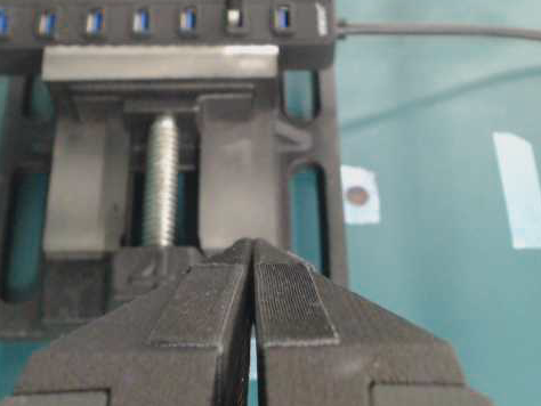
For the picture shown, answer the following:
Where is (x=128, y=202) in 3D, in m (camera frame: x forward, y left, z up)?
(0.318, 0.062, 0.000)

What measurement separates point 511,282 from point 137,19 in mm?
202

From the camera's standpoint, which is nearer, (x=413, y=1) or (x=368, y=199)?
(x=368, y=199)

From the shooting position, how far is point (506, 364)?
309 millimetres

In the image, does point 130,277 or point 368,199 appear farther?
point 368,199

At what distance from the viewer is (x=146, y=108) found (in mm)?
312

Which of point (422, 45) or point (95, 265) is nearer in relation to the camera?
point (95, 265)

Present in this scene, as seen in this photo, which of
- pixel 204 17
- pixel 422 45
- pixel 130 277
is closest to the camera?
pixel 130 277

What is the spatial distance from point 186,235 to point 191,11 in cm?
9.8

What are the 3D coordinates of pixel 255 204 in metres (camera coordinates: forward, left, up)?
(0.310, 0.007, -0.001)

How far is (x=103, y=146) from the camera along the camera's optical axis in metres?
0.321

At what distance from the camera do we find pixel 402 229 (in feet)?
1.106

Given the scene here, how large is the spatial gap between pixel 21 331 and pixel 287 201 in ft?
0.420

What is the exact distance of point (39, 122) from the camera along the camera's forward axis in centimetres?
34.8

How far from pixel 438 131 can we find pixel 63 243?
0.188 m

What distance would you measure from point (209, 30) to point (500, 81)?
0.522 ft

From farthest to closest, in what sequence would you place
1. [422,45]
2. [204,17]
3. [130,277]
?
[422,45] > [204,17] > [130,277]

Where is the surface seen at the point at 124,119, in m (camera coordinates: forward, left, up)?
(0.317, 0.063, 0.036)

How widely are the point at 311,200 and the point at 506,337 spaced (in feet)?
0.350

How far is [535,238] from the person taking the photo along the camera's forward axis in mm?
336

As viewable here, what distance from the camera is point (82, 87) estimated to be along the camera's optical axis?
309 mm

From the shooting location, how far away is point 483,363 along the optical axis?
0.309 meters

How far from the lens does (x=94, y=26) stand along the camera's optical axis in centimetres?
31.4
